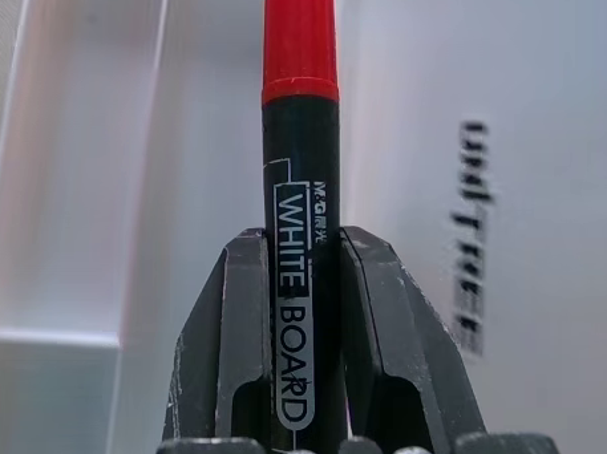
**For this image, determine the depth of the spot at <59, 410>.**
140 mm

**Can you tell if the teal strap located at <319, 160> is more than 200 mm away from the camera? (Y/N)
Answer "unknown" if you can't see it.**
unknown

**distance from the spot at <497, 81> to the spot at <550, 263>?**
43 mm

